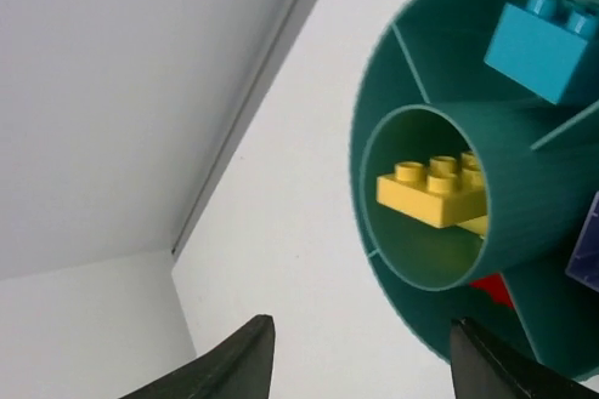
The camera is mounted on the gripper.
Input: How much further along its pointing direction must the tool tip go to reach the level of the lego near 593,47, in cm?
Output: Still 5.0 cm.
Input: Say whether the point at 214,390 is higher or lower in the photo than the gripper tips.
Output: The point at 214,390 is lower in the photo.
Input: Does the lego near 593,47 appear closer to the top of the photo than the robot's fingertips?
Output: Yes.
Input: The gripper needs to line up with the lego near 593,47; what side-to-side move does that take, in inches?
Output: It's 2.6 in right.
